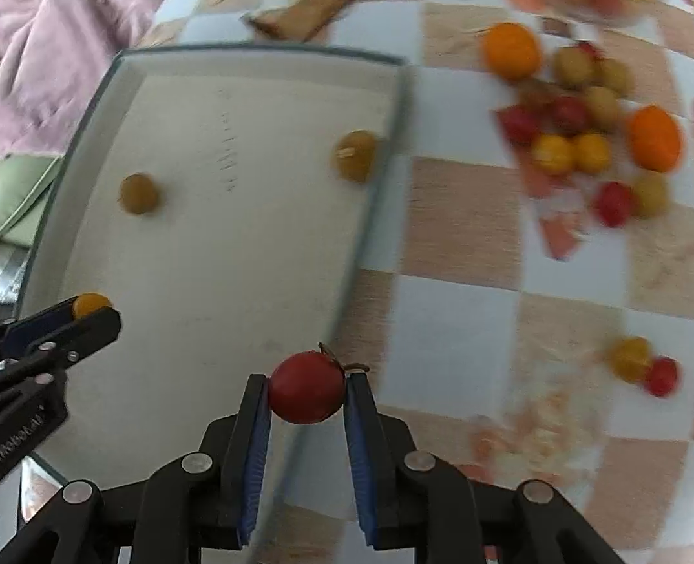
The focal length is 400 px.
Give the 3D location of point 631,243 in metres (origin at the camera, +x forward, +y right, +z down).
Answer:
(0.176, 0.157, -0.021)

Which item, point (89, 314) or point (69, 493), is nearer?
point (69, 493)

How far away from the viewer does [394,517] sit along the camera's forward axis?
0.07 meters

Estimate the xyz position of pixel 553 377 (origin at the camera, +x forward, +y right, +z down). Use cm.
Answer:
(17.6, 10.4, 4.7)

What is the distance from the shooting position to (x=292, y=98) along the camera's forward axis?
22.5cm

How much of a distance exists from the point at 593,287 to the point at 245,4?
0.32m

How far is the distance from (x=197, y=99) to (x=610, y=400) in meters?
0.31

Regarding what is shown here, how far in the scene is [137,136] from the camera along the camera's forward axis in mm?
243

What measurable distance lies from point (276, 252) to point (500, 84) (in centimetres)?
16.7

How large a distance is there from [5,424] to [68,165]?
201mm

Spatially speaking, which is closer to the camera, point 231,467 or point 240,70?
point 231,467

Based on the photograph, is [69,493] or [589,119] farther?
[589,119]

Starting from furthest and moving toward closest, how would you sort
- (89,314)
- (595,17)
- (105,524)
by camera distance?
(595,17), (89,314), (105,524)

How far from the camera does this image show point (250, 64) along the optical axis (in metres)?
0.22

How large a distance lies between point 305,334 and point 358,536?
0.11m

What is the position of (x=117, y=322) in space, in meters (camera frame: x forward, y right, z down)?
(0.175, -0.115, 0.020)

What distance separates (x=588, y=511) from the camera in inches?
6.14

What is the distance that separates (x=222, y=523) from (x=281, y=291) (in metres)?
0.15

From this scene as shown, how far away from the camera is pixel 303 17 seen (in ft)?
0.78

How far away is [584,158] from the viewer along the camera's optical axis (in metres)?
0.18

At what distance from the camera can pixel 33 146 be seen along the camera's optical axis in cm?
42.7

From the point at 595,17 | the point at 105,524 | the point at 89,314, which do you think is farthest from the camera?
the point at 595,17

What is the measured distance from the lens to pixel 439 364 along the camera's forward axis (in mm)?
189
